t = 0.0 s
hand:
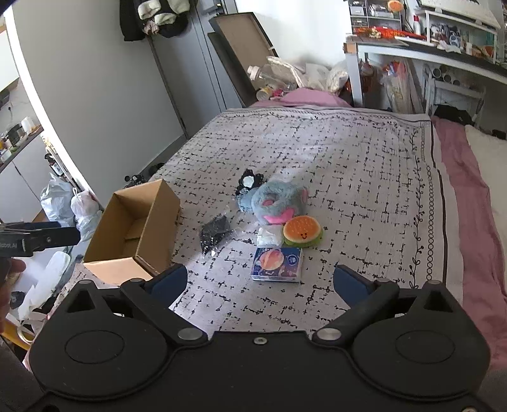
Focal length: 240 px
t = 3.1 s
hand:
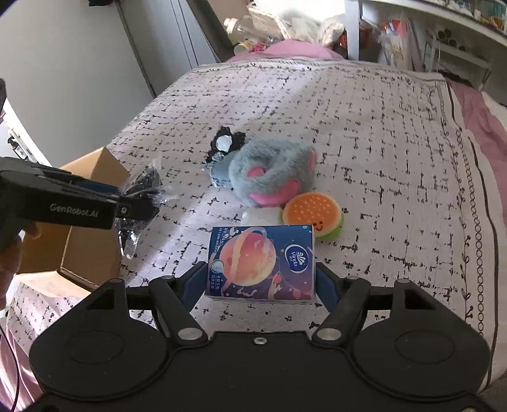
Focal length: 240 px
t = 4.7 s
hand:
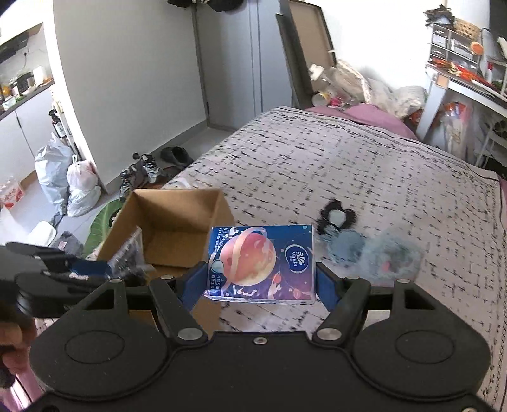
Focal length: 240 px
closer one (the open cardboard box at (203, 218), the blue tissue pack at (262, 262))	The blue tissue pack.
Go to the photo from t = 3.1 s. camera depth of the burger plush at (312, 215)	224 mm.
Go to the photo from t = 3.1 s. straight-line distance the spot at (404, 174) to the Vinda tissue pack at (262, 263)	249 mm.
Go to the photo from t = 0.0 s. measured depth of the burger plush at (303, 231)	364 mm.
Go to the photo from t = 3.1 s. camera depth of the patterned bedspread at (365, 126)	337 mm.
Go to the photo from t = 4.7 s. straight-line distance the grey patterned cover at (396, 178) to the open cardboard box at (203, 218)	409 mm.
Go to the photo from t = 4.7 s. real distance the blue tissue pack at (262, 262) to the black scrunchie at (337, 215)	267 mm.
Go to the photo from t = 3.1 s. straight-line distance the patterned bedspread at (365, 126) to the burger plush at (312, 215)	213 mm.
